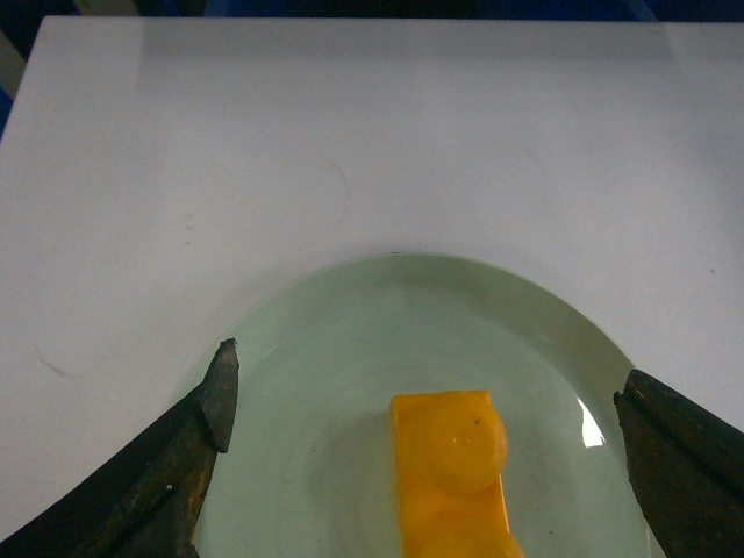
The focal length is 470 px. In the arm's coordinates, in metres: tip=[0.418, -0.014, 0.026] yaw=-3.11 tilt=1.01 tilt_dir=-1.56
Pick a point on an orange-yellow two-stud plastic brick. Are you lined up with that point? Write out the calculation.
Orange-yellow two-stud plastic brick: at (453, 477)
Spot straight below the gripper: (415, 420)
Offset right in the picture ≈ 0.010 m
Offset up in the picture ≈ -0.014 m
Picture right, in the arm's axes = (cos(yaw), sin(yaw)) = (cos(-3.11), sin(-3.11)) = (-1.000, -0.032)
Picture up, in the arm's axes = (-sin(yaw), cos(yaw)) = (0.032, -1.000)
Move = offset right × picture right + offset up × picture up = 0.010 × (-1.000, -0.032) + (-0.014) × (0.032, -1.000) = (-0.010, 0.014) m
Target = tip + move = (0.418, -0.014) + (-0.010, 0.014) = (0.408, 0.000) m
Length of the move = √((-0.010)² + 0.014²) = 0.017 m
Lined up (within 0.02 m)? 0.017 < 0.02, so yes
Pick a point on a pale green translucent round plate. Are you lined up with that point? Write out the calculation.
Pale green translucent round plate: at (350, 337)
Spot straight below the gripper: (415, 420)
Offset right in the picture ≈ -0.021 m
Offset up in the picture ≈ 0.043 m
Picture right, in the arm's axes = (cos(yaw), sin(yaw)) = (cos(-3.11), sin(-3.11)) = (-1.000, -0.032)
Picture up, in the arm's axes = (-sin(yaw), cos(yaw)) = (0.032, -1.000)
Move = offset right × picture right + offset up × picture up = -0.021 × (-1.000, -0.032) + 0.043 × (0.032, -1.000) = (0.022, -0.042) m
Target = tip + move = (0.418, -0.014) + (0.022, -0.042) = (0.440, -0.056) m
Length of the move = √(0.022² + (-0.042)²) = 0.047 m
Lined up (within 0.02 m)? 0.047 ≥ 0.02, so no
